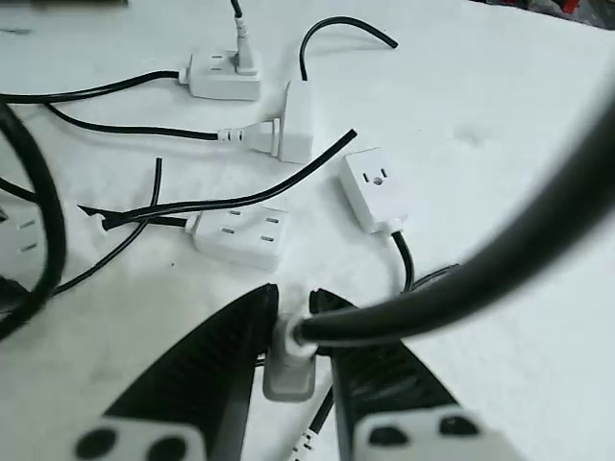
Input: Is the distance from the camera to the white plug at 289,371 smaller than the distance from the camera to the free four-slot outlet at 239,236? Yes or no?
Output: yes
